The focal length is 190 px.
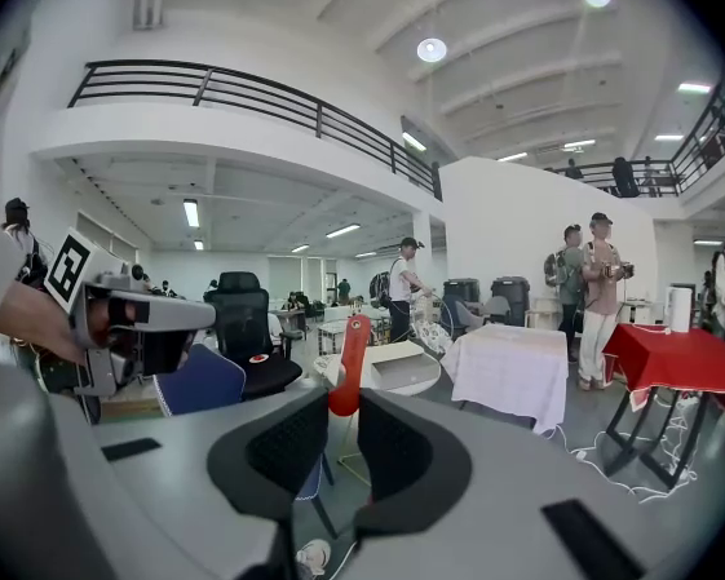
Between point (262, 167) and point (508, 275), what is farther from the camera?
point (508, 275)

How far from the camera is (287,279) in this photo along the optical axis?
539.8cm

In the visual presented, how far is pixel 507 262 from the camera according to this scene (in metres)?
3.101

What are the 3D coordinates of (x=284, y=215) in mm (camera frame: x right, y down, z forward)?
(-1621, -1601, 3792)

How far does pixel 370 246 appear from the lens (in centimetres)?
615.8

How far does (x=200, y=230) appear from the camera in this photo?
361.1cm

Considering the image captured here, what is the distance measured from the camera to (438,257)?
6101 mm

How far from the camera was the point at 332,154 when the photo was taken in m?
2.122

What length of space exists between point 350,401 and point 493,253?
4.084 meters

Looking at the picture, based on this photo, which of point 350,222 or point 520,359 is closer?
point 520,359

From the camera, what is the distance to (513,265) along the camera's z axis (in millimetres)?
3018

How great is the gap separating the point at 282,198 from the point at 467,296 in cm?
359.1

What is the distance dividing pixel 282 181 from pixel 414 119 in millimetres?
3707

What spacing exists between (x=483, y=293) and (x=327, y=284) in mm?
4138

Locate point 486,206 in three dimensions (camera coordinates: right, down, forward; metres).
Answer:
(2.405, -1.609, 3.308)

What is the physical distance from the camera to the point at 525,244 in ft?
9.342

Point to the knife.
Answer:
(349, 361)

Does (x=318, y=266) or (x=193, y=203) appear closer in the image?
(x=193, y=203)
